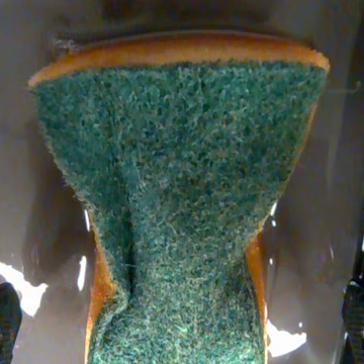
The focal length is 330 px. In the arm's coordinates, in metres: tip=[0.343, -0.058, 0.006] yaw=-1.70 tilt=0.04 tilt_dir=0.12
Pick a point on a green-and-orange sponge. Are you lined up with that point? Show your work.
Green-and-orange sponge: pixel (178, 203)
Going straight down, the gripper lands at: (182, 298)
Gap right in the image: about -0.001 m
Gap up in the image: about 0.036 m
Image right, in the arm's axes = (cos(yaw), sin(yaw)) = (cos(-1.70), sin(-1.70)) = (-0.129, -0.992)
Image up, in the arm's axes = (-sin(yaw), cos(yaw)) = (0.992, -0.129)
Move = gap right * image right + gap up * image up = -0.001 * (-0.129, -0.992) + 0.036 * (0.992, -0.129) = (0.036, -0.004) m
New position = tip + move = (0.343, -0.058) + (0.036, -0.004) = (0.379, -0.062) m
Length of the move = sqrt(0.036^2 + (-0.004)^2) = 0.036 m
Lined up (within 0.02 m)? 0.036 >= 0.02, so no
